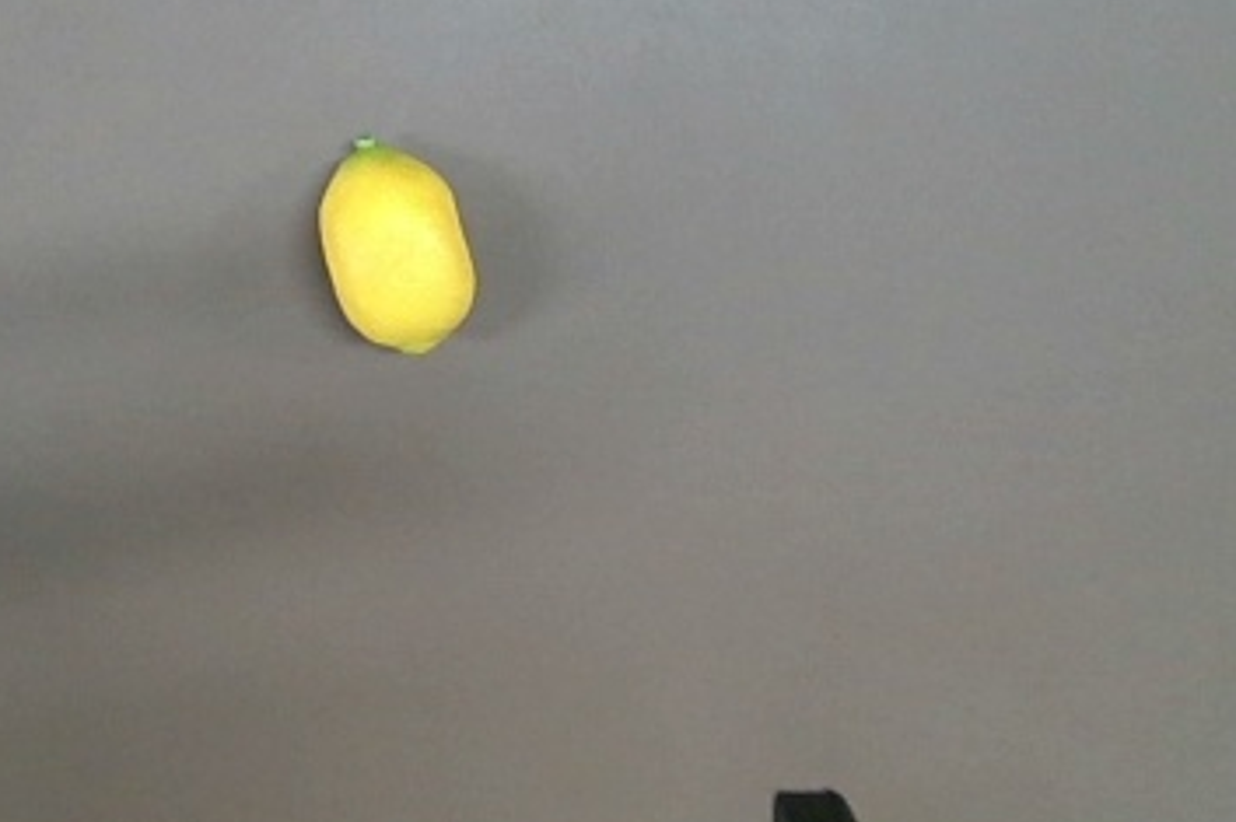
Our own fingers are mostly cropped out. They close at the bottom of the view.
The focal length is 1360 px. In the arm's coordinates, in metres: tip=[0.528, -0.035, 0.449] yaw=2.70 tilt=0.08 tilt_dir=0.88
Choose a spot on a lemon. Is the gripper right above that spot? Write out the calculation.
Lemon: pixel (400, 264)
Where the gripper would land: (449, 277)
Offset right in the picture ≈ -0.020 m
Offset up in the picture ≈ 0.006 m
Picture right, in the arm's axes = (cos(yaw), sin(yaw)) = (cos(2.70), sin(2.70)) = (-0.904, 0.427)
Picture up, in the arm's axes = (-sin(yaw), cos(yaw)) = (-0.427, -0.904)
Move = offset right × picture right + offset up × picture up = -0.020 × (-0.904, 0.427) + 0.006 × (-0.427, -0.904) = (0.016, -0.014) m
New position = tip + move = (0.528, -0.035) + (0.016, -0.014) = (0.544, -0.049) m
Distance to move = √(0.016² + (-0.014)²) = 0.021 m
Lined up (within 0.02 m)? 0.021 ≥ 0.02, so no
